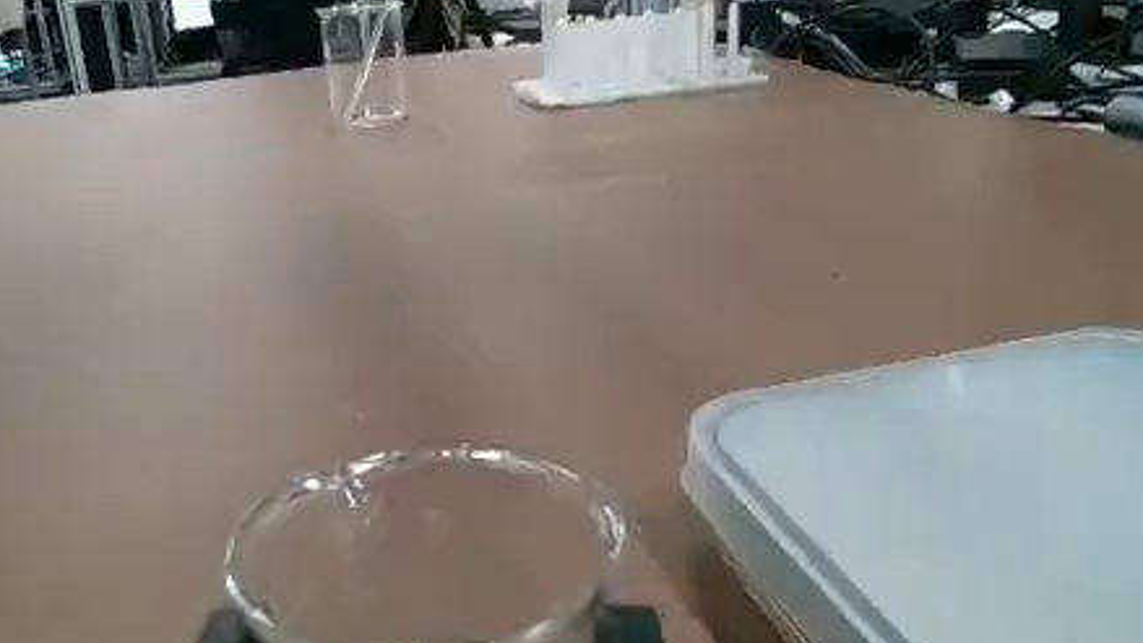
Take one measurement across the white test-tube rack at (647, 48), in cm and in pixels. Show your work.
Physical span ≈ 18.7 cm
Opposite edges: (541, 45), (739, 28)
Span in the image = √((739 − 541)² + (45 − 28)²) = 199 px
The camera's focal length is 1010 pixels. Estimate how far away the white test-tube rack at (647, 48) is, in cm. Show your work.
Depth = focal length × physical span / span in the image = 1010 × 18.7 / 199 = 94.9 cm
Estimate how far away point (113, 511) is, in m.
0.298
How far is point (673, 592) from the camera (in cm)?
24.2
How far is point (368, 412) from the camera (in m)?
0.348
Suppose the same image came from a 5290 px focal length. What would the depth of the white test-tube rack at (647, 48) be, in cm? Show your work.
Depth = focal length × physical span / span in the image = 5290 × 18.7 / 199 = 497.1 cm
